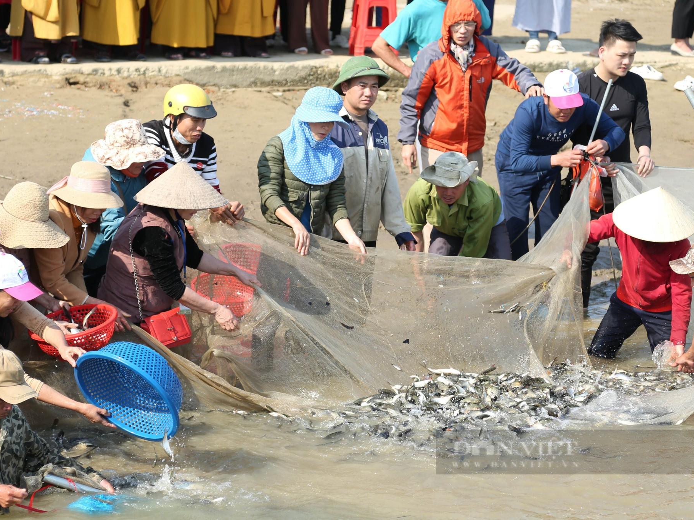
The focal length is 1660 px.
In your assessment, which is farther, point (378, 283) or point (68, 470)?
point (378, 283)

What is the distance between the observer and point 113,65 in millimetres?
19354

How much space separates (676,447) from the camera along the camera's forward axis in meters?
9.12

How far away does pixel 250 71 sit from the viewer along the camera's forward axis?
20420 millimetres

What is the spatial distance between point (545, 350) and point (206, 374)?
2737 millimetres

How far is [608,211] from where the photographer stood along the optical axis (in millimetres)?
13160

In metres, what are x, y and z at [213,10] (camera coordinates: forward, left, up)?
(19.90, 1.61, 3.00)

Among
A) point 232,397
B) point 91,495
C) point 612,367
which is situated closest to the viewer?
point 91,495

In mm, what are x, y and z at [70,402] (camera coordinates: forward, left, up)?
(7779, 1299, -671)

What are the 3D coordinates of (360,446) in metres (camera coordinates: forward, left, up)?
(9.11, -0.07, -1.03)

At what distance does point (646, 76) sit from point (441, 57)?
37.6 feet

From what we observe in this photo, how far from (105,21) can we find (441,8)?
576 centimetres

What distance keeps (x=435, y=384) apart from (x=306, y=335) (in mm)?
912

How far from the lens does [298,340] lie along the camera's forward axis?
9835mm

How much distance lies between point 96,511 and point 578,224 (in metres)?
4.79

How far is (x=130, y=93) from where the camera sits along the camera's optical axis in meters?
19.2

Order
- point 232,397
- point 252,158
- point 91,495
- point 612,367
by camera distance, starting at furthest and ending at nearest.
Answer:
point 252,158, point 612,367, point 232,397, point 91,495

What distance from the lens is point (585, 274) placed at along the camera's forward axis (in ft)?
45.1

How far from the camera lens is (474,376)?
10.4 meters

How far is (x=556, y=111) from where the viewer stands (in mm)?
12206

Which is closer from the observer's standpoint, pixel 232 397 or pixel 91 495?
pixel 91 495

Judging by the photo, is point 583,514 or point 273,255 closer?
point 583,514

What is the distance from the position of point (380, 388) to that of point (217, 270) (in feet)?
3.97
